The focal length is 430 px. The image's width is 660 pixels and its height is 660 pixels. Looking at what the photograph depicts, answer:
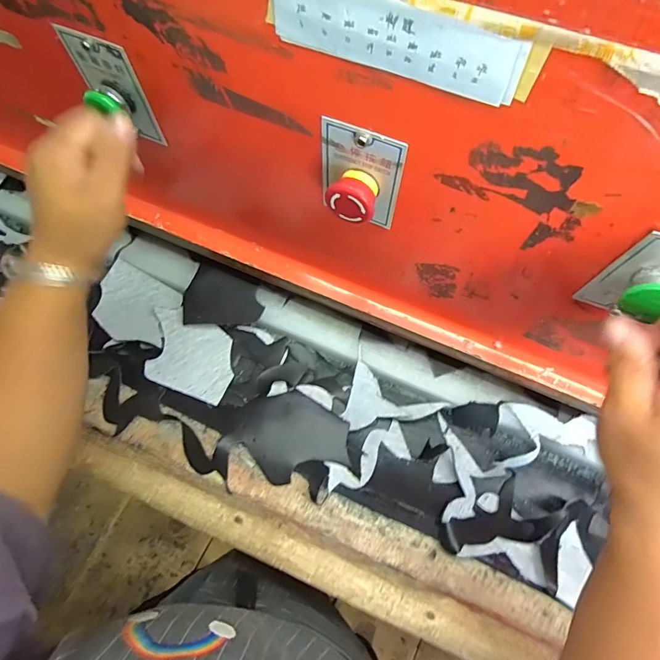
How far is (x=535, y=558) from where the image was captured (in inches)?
17.30

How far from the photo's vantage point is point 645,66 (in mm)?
181

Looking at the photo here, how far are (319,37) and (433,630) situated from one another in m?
0.472

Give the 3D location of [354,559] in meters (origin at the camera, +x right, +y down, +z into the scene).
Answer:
(0.025, 0.227, 0.422)

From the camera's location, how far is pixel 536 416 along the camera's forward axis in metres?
0.473

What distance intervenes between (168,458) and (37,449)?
15.5cm

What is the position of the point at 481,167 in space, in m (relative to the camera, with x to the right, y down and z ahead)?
(0.093, -0.100, 0.263)

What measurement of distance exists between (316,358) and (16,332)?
316 millimetres

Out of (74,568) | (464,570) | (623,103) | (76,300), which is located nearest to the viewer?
(623,103)

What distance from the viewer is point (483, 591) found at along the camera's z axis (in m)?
0.434

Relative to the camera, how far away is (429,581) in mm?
437

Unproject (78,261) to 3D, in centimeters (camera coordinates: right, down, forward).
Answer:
(-18.4, -5.0, 31.2)

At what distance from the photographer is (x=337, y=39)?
0.748 ft

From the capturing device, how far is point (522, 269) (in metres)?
0.333

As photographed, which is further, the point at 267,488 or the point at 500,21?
the point at 267,488

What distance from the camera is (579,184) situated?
0.246m

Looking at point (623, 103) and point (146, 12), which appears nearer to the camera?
point (623, 103)

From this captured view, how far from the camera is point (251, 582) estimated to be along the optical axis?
51.6 centimetres

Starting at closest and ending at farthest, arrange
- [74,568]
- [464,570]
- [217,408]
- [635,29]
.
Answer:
1. [635,29]
2. [464,570]
3. [217,408]
4. [74,568]

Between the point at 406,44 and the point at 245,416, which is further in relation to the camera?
the point at 245,416

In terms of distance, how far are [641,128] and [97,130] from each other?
1.047 ft

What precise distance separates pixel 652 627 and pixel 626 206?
0.241m

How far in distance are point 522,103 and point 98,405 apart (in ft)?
1.642
